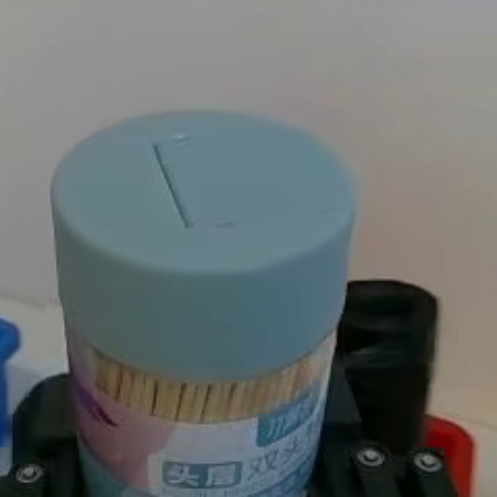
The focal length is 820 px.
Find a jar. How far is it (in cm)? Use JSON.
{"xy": [204, 225], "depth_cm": 11.2}
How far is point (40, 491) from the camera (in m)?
0.138
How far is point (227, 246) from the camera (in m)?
0.108
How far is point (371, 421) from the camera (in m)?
0.320
